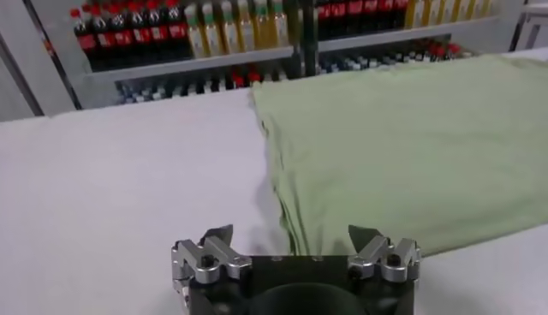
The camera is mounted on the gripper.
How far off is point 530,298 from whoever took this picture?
7.6 in
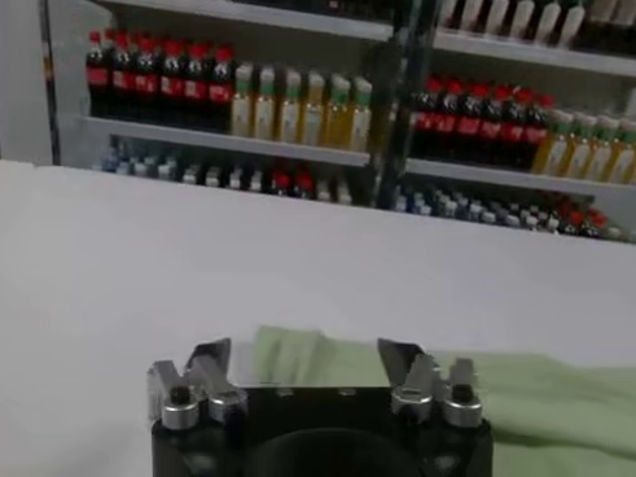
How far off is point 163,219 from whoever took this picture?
19.8 in
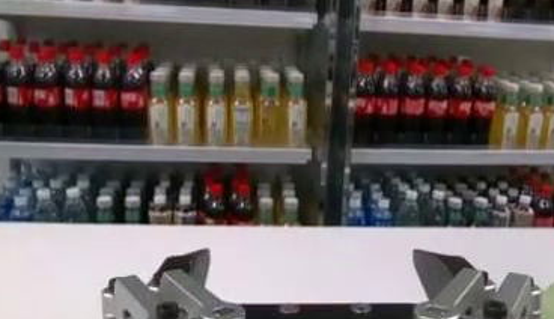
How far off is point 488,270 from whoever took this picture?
21.6 in
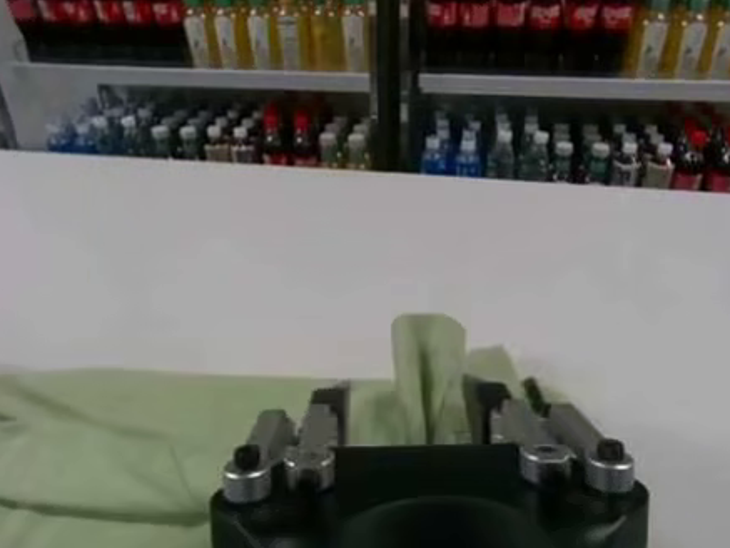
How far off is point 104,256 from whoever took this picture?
18.0 in
